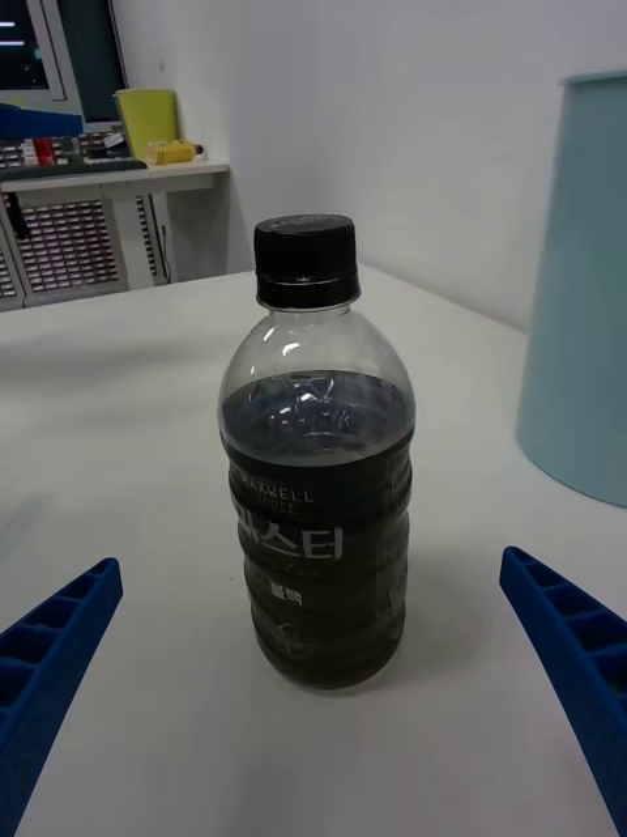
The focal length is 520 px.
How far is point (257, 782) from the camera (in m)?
0.187
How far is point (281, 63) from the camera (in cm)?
95.3
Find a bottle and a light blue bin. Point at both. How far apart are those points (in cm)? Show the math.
Bottle: at (318, 498), depth ≈ 16.1 cm
Light blue bin: at (588, 288), depth ≈ 27.2 cm
Offset in the image plane ≈ 17.5 cm
Depth offset = 27.2 − 16.1 = 11.1 cm
Straight-line distance = √(offset in the image plane² + depth offset²) = √(17.5² + 11.1²) = 20.7 cm
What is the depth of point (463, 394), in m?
0.437
